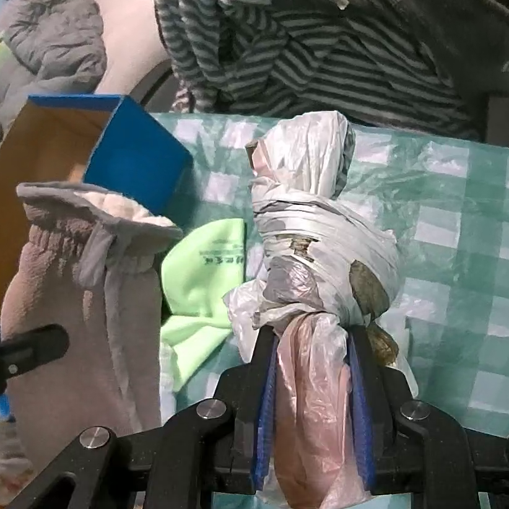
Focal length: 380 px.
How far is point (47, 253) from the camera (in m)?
0.155
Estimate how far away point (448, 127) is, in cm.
52.1
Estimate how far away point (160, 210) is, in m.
0.365
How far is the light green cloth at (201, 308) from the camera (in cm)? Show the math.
Physical size ≈ 12.0 cm
Edge pixels: (201, 364), (203, 225)
Size in pixels = √((203 − 201)² + (364 − 225)²) = 139 px
Distance from the camera = focal length × physical size / size in pixels = 380 × 12.0 / 139 = 32.8 cm
